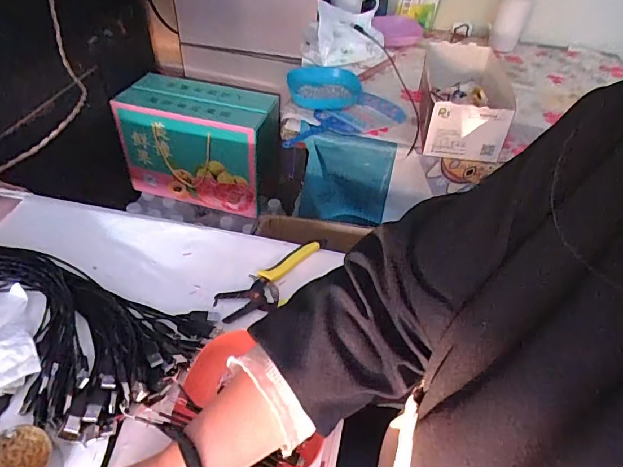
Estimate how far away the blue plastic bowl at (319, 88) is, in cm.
86.2
